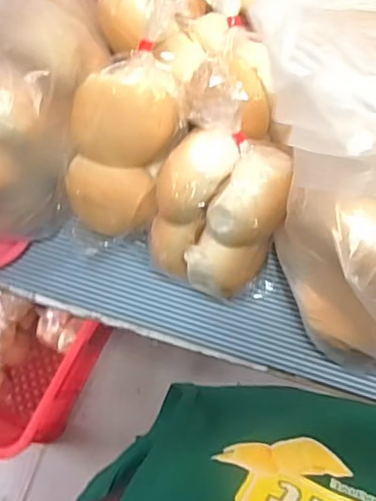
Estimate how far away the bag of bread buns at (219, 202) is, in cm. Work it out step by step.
Edge pixels: (255, 141), (198, 291)
Real span ≈ 13.4 cm
Span in the image = √((255 - 198)² + (291 - 141)²) = 160 px
Focal length ≈ 560 px
Distance from the camera = focal length × real span / span in the image = 560 × 13.4 / 160 = 46.9 cm
